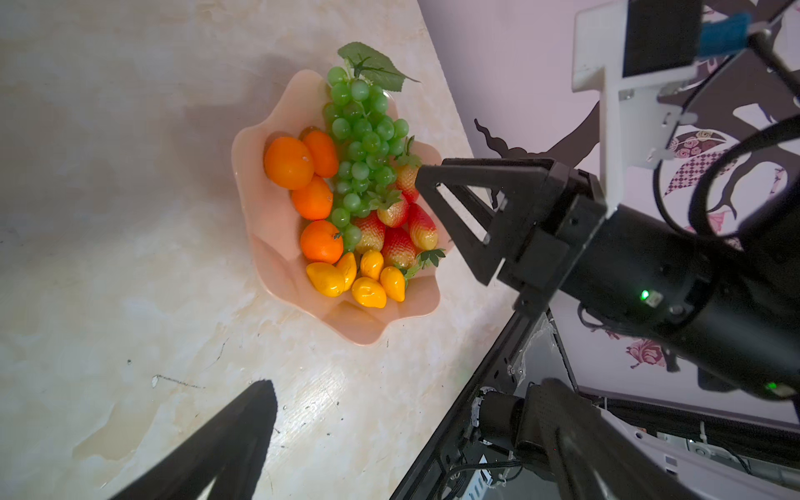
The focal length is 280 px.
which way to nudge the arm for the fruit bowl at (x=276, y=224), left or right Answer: left
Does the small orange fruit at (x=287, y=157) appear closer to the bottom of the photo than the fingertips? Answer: no
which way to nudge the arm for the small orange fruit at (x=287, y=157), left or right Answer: left
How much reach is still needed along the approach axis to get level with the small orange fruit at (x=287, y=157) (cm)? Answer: around 17 cm
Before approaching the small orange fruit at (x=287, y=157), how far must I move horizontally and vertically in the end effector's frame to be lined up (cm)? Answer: 10 cm left, 4 cm up
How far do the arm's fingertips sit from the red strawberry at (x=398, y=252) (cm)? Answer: around 22 cm
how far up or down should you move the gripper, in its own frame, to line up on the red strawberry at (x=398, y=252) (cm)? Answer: 7 cm down
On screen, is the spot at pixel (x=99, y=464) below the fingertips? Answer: yes
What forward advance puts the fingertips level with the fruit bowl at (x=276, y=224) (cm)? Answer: around 17 cm
